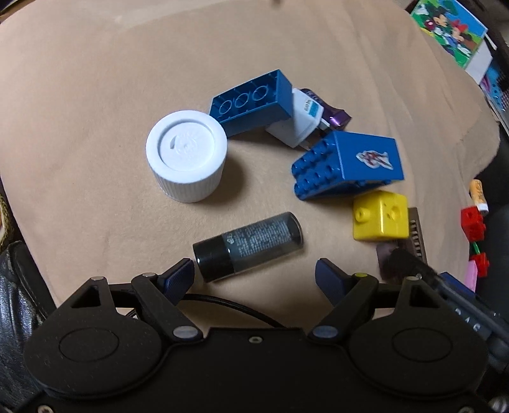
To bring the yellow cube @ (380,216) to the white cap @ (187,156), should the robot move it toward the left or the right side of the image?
Left.

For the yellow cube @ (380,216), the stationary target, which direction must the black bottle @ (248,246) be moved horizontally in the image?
Right.

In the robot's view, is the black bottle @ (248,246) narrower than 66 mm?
Yes.

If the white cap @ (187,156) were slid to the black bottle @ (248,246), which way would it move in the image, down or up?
Down.

